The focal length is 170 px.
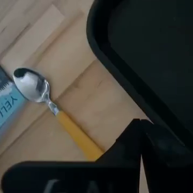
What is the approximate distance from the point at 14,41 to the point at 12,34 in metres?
0.014

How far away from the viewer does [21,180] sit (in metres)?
0.037

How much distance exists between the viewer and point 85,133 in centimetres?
22.1

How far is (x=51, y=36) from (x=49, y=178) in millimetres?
268

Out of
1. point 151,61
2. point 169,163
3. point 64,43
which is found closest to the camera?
point 169,163

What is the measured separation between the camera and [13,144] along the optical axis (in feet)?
0.899

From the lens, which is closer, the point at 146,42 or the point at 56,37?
the point at 146,42

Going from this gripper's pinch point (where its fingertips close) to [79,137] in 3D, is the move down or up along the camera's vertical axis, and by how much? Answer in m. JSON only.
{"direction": "down", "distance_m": 0.030}

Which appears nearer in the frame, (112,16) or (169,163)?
(169,163)

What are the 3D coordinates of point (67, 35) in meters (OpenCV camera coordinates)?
(-0.040, -0.088, 0.262)

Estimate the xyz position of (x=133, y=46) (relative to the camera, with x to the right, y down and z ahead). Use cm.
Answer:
(4.6, -6.2, 20.9)

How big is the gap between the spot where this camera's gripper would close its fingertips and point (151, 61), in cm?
11.4

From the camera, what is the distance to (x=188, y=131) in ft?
0.544

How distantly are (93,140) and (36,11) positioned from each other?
0.748 ft

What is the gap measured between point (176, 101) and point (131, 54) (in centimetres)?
7.9

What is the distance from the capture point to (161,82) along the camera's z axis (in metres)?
0.186

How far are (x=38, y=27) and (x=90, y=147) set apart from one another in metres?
0.204

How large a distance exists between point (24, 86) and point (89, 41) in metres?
0.117

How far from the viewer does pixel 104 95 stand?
219mm

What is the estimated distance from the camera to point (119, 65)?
0.204 m

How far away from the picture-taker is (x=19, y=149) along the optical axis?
26.6 cm

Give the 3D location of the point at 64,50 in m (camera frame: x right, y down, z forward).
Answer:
(-0.045, -0.066, 0.260)

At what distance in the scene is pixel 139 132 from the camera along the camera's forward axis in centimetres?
8.2

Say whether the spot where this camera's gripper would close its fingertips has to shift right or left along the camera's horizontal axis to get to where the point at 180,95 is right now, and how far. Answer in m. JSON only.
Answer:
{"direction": "right", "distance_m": 0.061}

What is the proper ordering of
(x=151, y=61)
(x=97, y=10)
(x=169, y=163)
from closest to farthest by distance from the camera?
1. (x=169, y=163)
2. (x=151, y=61)
3. (x=97, y=10)

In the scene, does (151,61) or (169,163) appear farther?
(151,61)

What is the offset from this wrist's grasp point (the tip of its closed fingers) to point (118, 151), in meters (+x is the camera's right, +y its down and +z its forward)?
(-0.021, 0.001, -0.042)
